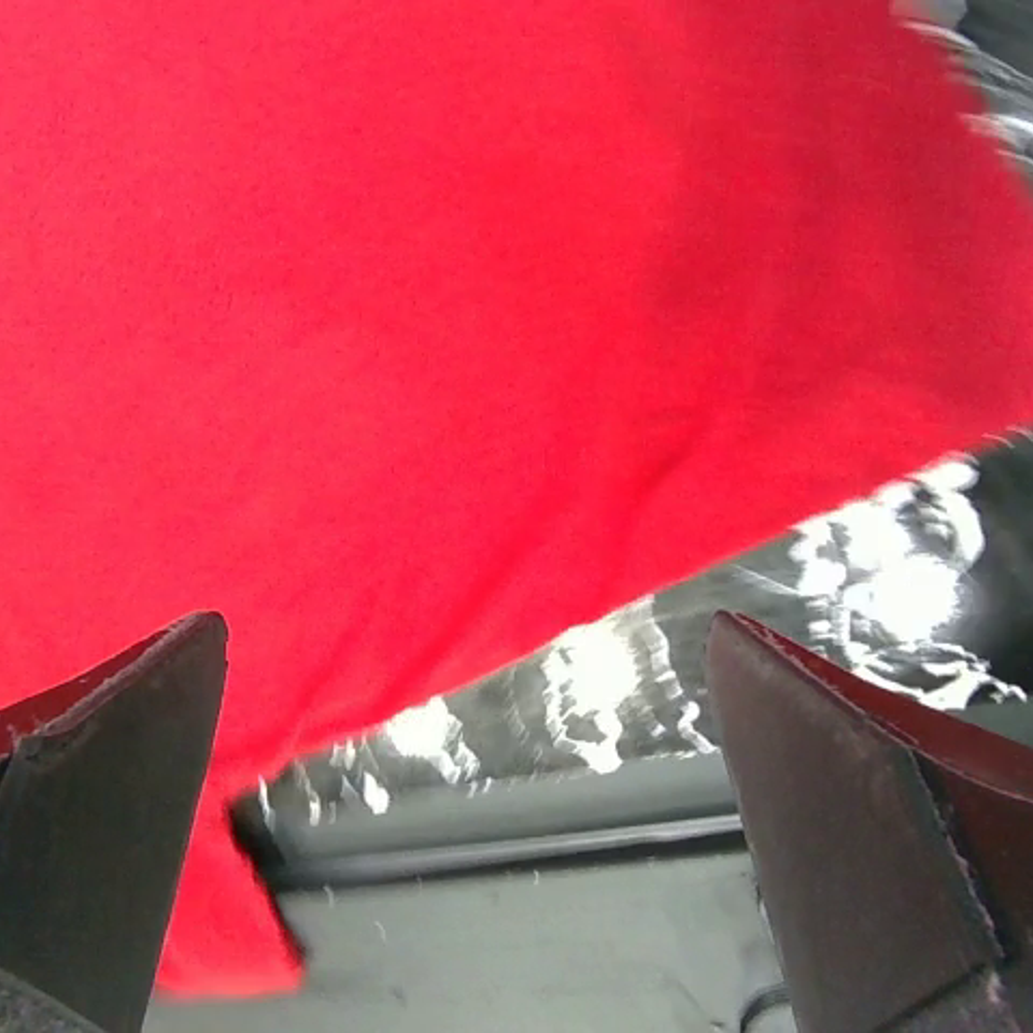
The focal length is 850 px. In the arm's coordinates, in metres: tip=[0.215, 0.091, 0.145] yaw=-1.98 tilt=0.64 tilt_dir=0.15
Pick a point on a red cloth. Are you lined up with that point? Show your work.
Red cloth: at (394, 334)
Spot straight below the gripper: (619, 456)
Error right in the picture: about -0.075 m
Error up in the picture: about 0.035 m
Picture right, in the arm's axes = (cos(yaw), sin(yaw)) = (cos(-1.98), sin(-1.98)) = (-0.398, -0.917)
Picture up, in the arm's axes = (-sin(yaw), cos(yaw)) = (0.917, -0.398)
Move = error right * picture right + error up * picture up = -0.075 * (-0.398, -0.917) + 0.035 * (0.917, -0.398) = (0.062, 0.055) m
New position = tip + move = (0.215, 0.091) + (0.062, 0.055) = (0.277, 0.146) m
Distance to move = sqrt(0.062^2 + 0.055^2) = 0.083 m
Lined up (within 0.02 m)? 0.083 >= 0.02, so no
